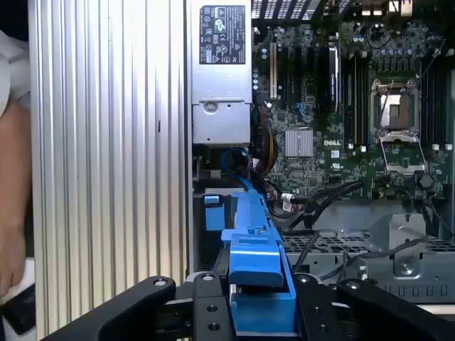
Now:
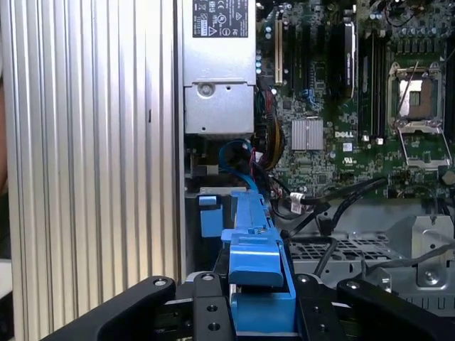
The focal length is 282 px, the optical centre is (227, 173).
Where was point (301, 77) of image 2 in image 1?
[294, 92]
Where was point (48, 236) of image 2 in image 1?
[67, 234]
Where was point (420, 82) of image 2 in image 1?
[399, 96]
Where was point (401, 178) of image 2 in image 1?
[383, 182]
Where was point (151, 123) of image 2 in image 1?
[160, 133]
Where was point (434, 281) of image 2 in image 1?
[409, 271]
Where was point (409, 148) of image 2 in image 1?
[390, 154]
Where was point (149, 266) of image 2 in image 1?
[158, 260]
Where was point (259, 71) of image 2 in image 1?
[256, 87]
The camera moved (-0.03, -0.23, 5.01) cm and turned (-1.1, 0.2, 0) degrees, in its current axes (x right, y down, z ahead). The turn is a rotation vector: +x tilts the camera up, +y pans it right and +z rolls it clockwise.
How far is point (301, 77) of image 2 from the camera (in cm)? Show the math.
In image 1: (294, 92)
Lens distortion: small
With the camera's turn undone = (294, 92) rotated by (1.1, -0.2, 0) degrees = (293, 86)
Parallax in y = 86 − 77 = 9 px, too small to triangulate
Estimated depth ≈ 39.1 cm
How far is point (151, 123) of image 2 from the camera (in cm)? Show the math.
In image 1: (160, 133)
Lens distortion: small
With the camera's turn undone = (160, 133) rotated by (1.1, -0.2, 0) degrees = (159, 127)
Parallax in x = 159 − 151 = 8 px, too small to triangulate
Estimated depth ≈ 41.8 cm
